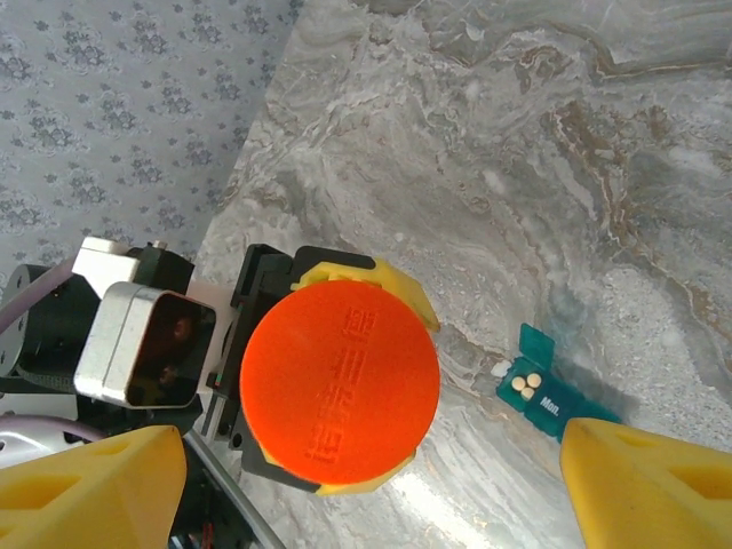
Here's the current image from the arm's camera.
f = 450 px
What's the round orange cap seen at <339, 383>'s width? 4.9 cm
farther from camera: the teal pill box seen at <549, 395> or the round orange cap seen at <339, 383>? The teal pill box
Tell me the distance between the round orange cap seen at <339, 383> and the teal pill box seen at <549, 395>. 28.1 cm
